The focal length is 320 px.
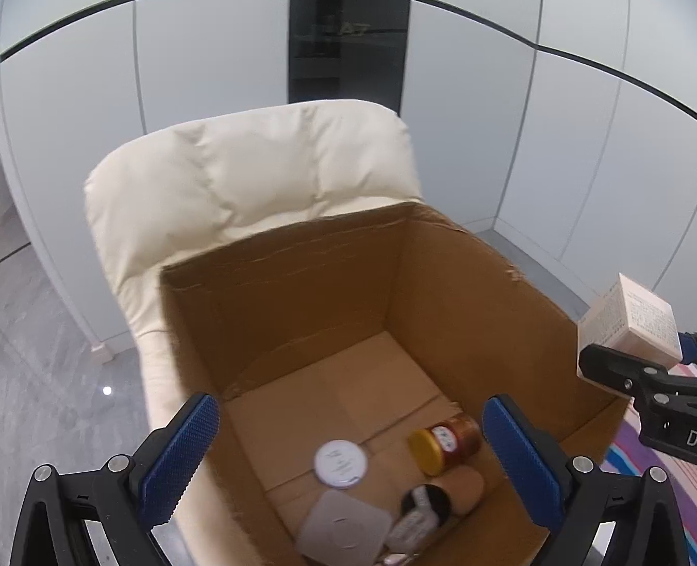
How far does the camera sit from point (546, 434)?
0.238 feet

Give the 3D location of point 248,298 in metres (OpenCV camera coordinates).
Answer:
(-0.097, 0.014, 0.298)

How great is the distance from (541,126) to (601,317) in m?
1.42

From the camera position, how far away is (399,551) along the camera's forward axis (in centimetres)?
21.4

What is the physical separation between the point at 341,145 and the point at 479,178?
1.06m

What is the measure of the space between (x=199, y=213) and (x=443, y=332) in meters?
0.34

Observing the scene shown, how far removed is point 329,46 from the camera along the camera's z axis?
0.66 meters

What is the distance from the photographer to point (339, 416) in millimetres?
358

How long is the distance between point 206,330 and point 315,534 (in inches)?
8.97

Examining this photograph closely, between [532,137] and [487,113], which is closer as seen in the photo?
[487,113]

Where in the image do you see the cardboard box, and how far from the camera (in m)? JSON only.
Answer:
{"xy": [300, 287], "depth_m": 0.330}

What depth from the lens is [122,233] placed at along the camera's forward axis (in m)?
0.30

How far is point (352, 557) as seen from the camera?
0.21 metres

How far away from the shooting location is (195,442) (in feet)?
0.27

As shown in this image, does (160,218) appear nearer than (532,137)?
Yes

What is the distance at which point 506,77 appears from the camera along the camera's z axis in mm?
981

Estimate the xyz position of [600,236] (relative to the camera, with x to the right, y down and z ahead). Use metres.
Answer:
(1.069, -0.222, 1.022)

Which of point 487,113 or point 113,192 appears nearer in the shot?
point 113,192
